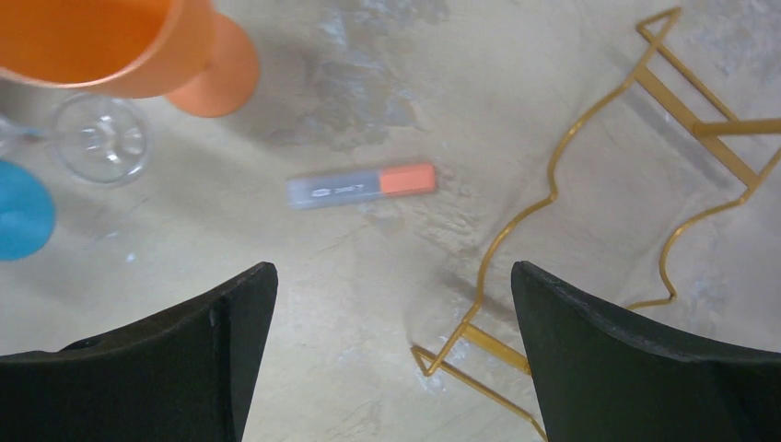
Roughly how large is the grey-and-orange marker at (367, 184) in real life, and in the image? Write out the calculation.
Actual span ≈ 11.8 cm
Endpoints: (286, 196), (436, 175)
Span in pixels = sqrt((436 - 286)^2 + (196 - 175)^2) = 151 px
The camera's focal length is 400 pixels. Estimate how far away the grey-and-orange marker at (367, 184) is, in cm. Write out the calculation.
Distance = focal length * actual span / span in pixels = 400 * 11.8 / 151 = 31.3 cm
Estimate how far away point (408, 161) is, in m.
0.326
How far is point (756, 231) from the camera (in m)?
0.392
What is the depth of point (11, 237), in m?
0.286
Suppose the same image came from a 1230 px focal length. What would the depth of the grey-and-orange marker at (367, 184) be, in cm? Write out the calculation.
Distance = focal length * actual span / span in pixels = 1230 * 11.8 / 151 = 96.1 cm
